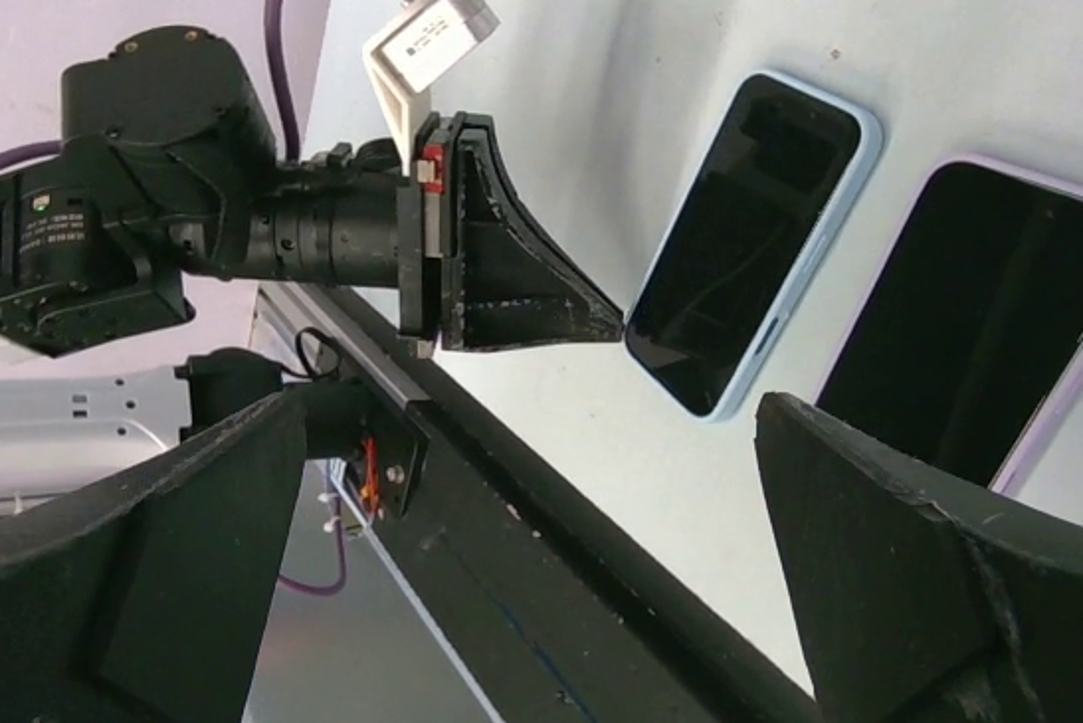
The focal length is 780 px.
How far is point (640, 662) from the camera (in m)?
0.39
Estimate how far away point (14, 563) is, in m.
0.07
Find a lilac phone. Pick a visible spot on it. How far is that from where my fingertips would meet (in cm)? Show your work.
Where the fingertips would meet: at (531, 404), depth: about 14.9 cm
Lilac phone: at (984, 321), depth: about 25.7 cm
Ahead = object depth - fingertip depth = 25.7 - 14.9 = 10.8 cm
Right of the fingertips: about 15.1 cm
Down from the fingertips: about -1.5 cm
Distance = sqrt(ahead^2 + right^2 + down^2) = sqrt(10.8^2 + 15.1^2 + (-1.5)^2) = 18.6 cm
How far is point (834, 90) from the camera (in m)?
0.32
